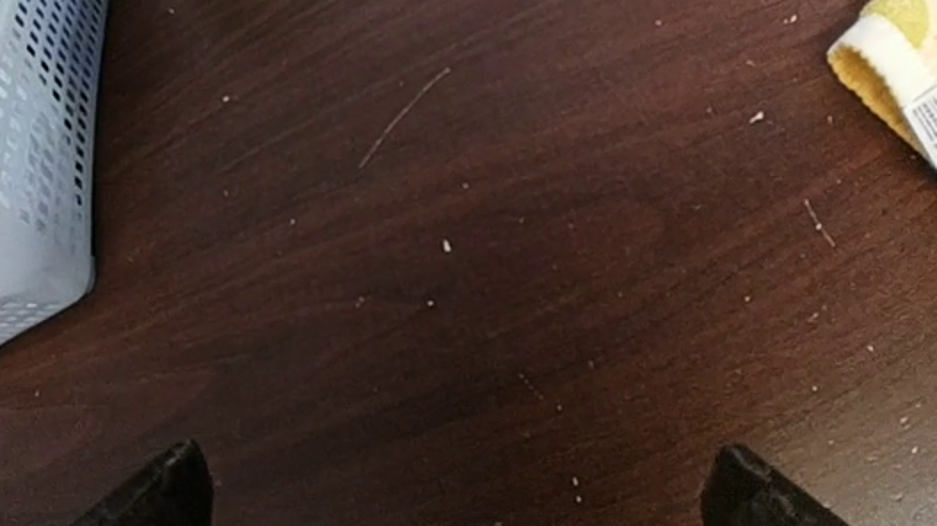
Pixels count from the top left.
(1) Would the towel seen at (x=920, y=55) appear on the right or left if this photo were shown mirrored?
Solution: Left.
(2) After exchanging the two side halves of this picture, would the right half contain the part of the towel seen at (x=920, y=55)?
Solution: No.
